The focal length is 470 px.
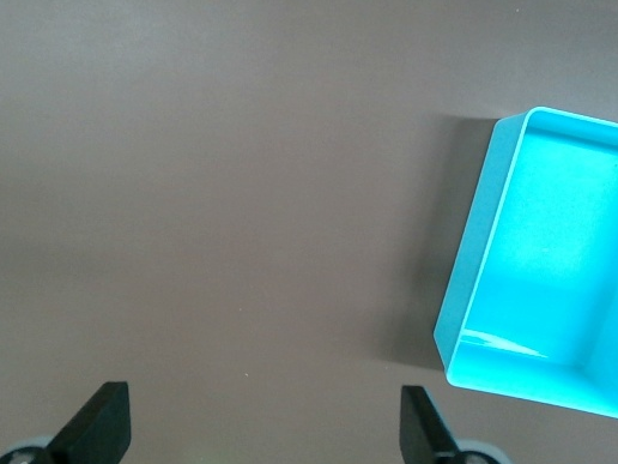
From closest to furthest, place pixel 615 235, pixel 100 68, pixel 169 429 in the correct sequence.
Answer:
1. pixel 100 68
2. pixel 615 235
3. pixel 169 429

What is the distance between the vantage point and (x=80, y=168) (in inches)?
22.92

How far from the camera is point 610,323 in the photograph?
0.603m

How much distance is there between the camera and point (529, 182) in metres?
0.586

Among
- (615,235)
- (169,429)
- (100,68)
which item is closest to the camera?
(100,68)

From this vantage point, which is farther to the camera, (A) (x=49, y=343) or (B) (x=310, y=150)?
(A) (x=49, y=343)

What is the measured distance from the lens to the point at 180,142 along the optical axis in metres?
0.576

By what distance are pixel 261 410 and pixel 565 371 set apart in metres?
0.414

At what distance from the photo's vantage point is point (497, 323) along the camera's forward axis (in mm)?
625

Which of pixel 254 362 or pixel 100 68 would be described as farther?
pixel 254 362

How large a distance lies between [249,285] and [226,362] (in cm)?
11.7

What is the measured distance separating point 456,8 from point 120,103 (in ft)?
1.384

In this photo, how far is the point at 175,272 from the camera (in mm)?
612

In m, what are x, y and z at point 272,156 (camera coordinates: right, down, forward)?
(-0.046, -0.095, 0.580)

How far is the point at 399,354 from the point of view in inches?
25.14

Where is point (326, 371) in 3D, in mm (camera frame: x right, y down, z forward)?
(24, 192, 644)

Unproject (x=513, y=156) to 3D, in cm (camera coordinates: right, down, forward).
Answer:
(19.9, -7.4, 45.4)

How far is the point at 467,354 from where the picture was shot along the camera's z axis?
61.0 centimetres

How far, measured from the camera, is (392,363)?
642mm

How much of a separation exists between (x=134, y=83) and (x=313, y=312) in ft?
1.211

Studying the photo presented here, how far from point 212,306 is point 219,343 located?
0.055m

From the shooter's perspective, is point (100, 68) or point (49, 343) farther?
point (49, 343)

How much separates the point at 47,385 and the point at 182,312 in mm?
229
